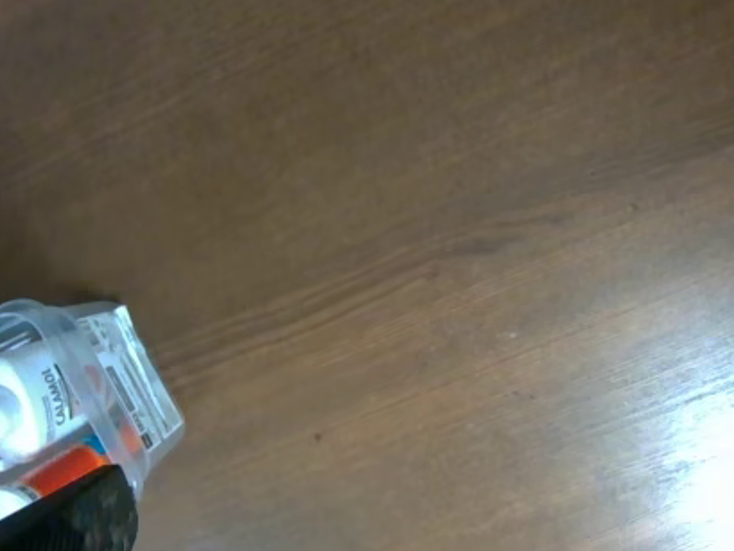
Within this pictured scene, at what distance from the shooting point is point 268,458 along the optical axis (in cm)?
42.3

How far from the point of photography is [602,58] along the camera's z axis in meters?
0.372

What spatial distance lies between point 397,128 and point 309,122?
2.33 inches

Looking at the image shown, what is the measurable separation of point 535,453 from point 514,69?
0.866 feet

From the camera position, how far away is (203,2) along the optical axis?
1.306 feet

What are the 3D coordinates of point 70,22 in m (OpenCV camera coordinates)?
(-0.198, -0.170, 0.409)

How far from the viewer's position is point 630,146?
37.5 cm

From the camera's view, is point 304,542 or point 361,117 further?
point 304,542

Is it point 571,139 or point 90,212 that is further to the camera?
point 90,212

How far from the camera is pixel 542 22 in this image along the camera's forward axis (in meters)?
0.374

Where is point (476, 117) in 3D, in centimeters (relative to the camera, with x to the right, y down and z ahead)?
(7.3, -10.5, 38.5)

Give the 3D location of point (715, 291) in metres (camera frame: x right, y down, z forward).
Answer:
(0.237, 0.011, 0.378)

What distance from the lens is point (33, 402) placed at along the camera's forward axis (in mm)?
330

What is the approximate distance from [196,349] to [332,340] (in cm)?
9.7

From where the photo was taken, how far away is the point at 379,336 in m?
0.406

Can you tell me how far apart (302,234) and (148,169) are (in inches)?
4.52

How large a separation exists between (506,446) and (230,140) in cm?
28.5

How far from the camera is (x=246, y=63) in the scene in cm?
39.8

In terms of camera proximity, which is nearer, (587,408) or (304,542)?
(587,408)

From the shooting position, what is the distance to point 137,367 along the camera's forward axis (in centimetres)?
39.8

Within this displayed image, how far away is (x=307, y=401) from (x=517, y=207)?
0.199 metres
